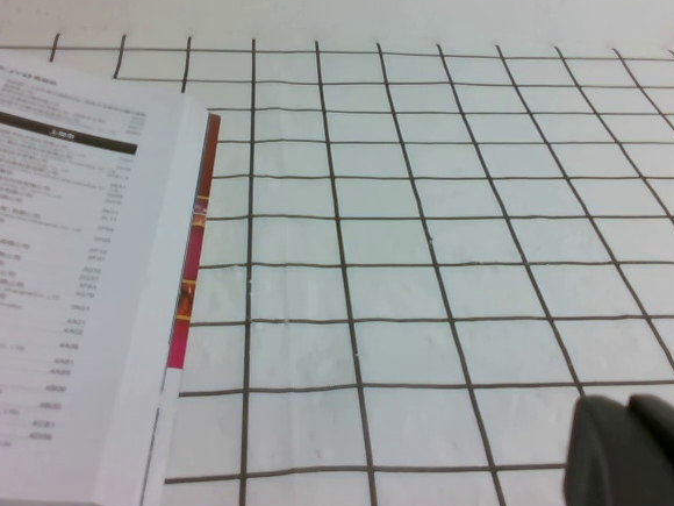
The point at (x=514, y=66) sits 555 millimetres from the camera.
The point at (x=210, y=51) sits 536 millimetres from the camera.
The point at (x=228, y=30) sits 553 millimetres from the camera.
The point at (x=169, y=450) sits 271 millimetres from the camera.
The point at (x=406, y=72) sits 534 millimetres from the camera.
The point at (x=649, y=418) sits 104 millimetres from the camera.
